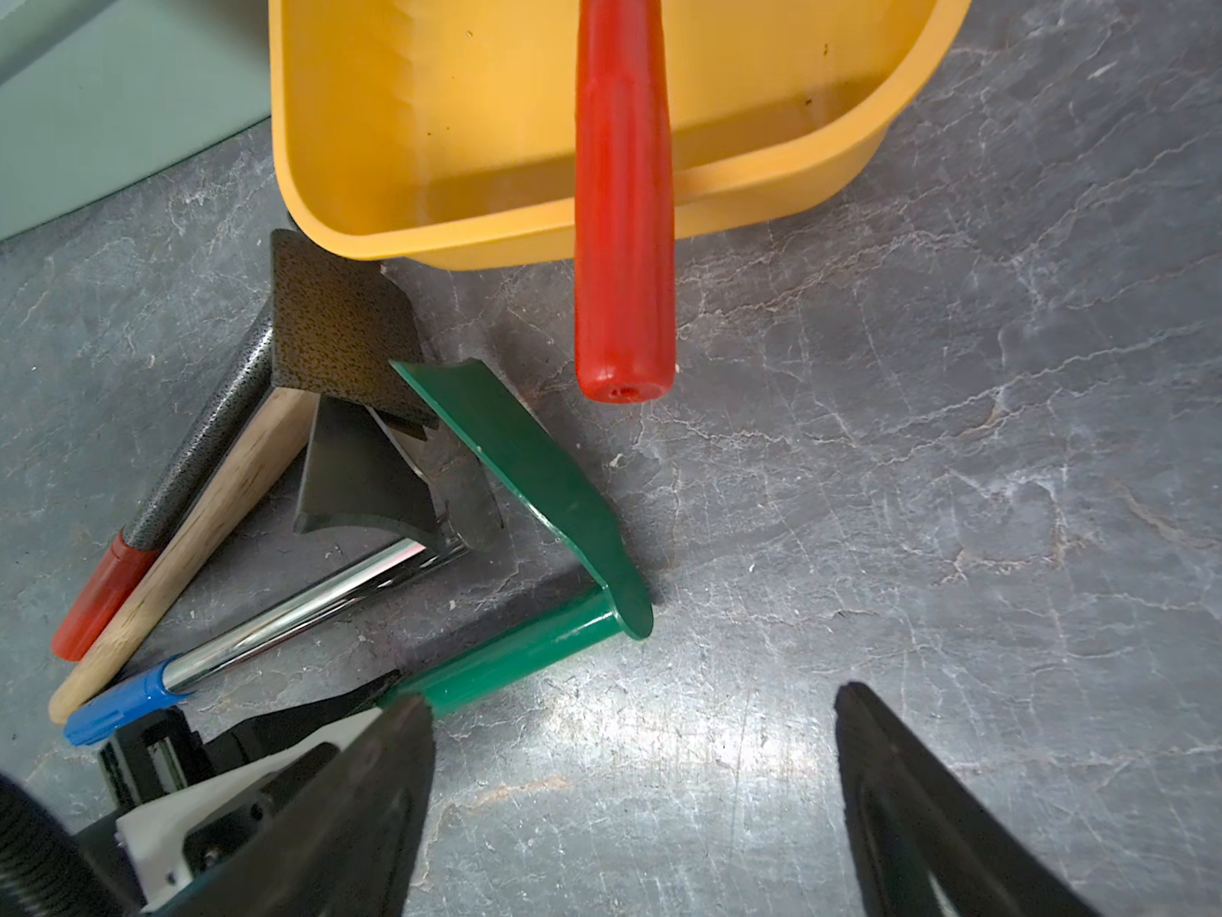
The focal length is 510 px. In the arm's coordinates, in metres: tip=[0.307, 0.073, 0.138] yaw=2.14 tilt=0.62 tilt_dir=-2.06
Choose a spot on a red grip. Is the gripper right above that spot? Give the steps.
Red grip: at (124, 565)
Going straight down, the gripper lands at: (732, 593)
Error right in the picture ≈ -0.373 m
Error up in the picture ≈ -0.010 m (measured parallel to the ground, though from here the point appears above the landing spot)
Picture right, in the arm's axes = (cos(yaw), sin(yaw)) = (cos(2.14), sin(2.14)) = (-0.539, 0.842)
Picture up, in the arm's axes = (-sin(yaw), cos(yaw)) = (-0.842, -0.539)
Move = error right × picture right + error up × picture up = -0.373 × (-0.539, 0.842) + (-0.010) × (-0.842, -0.539) = (0.209, -0.309) m
Target = tip + move = (0.307, 0.073) + (0.209, -0.309) = (0.516, -0.236) m
Distance to move = √(0.209² + (-0.309)²) = 0.373 m
Lined up (within 0.02 m)? 0.373 ≥ 0.02, so no
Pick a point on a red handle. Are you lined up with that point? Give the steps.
Red handle: at (622, 122)
Going straight down, the gripper lands at: (732, 593)
Error right in the picture ≈ -0.012 m
Error up in the picture ≈ 0.129 m
Picture right, in the arm's axes = (cos(yaw), sin(yaw)) = (cos(2.14), sin(2.14)) = (-0.539, 0.842)
Picture up, in the arm's axes = (-sin(yaw), cos(yaw)) = (-0.842, -0.539)
Move = error right × picture right + error up × picture up = -0.012 × (-0.539, 0.842) + 0.129 × (-0.842, -0.539) = (-0.102, -0.080) m
Target = tip + move = (0.307, 0.073) + (-0.102, -0.080) = (0.205, -0.007) m
Distance to move = √((-0.102)² + (-0.080)²) = 0.130 m
Lined up (within 0.02 m)? 0.130 ≥ 0.02, so no
